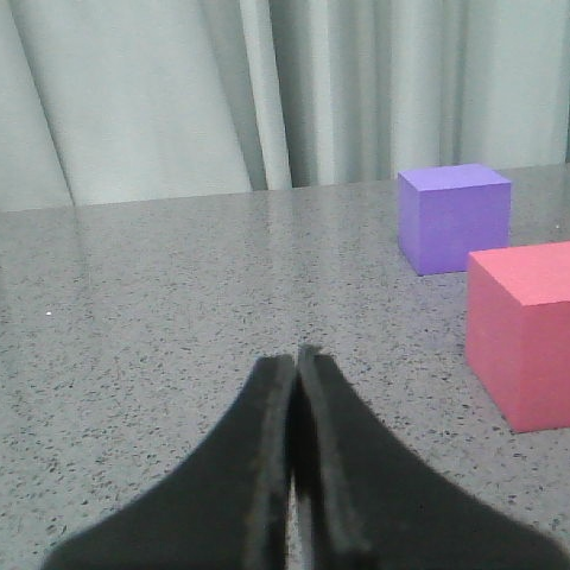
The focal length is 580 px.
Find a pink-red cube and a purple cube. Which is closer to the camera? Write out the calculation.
Pink-red cube: at (568, 321), depth ≈ 22.4 cm
Purple cube: at (454, 208), depth ≈ 38.0 cm
Comparison: 22.4 < 38.0
Closer to the camera: pink-red cube
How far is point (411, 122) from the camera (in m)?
0.626
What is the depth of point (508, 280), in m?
0.241
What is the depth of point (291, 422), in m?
0.101
